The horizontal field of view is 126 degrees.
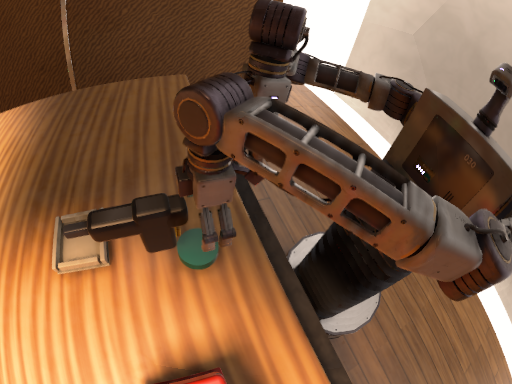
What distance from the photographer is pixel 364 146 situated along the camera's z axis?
2545mm

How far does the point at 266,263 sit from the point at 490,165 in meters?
0.601

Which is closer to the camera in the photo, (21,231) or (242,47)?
(21,231)

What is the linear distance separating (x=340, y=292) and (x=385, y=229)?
2.172 ft

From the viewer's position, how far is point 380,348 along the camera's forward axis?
107.5cm

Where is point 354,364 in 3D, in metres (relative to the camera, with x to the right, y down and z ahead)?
(0.571, 0.999, 1.002)

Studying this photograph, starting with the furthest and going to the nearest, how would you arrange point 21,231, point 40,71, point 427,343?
point 40,71 > point 427,343 > point 21,231

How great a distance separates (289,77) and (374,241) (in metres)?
0.560

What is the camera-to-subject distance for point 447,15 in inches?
55.88

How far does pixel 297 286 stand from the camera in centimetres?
58.6

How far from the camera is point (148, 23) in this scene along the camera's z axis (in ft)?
4.924

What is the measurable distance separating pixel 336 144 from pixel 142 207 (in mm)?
310

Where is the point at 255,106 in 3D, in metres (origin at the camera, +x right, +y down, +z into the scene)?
(-0.001, -0.085, 0.222)

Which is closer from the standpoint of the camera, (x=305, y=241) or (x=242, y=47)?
(x=305, y=241)

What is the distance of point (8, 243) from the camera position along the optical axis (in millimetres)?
390

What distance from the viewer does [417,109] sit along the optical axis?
48.5 cm

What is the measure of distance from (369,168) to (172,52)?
230.0 cm

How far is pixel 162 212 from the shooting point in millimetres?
362

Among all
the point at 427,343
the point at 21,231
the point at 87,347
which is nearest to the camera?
the point at 87,347

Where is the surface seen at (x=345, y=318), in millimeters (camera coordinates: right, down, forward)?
(433, 613, 954)

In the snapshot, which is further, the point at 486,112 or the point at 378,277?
the point at 378,277

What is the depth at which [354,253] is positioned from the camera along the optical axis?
0.658 m

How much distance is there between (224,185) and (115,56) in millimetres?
2152
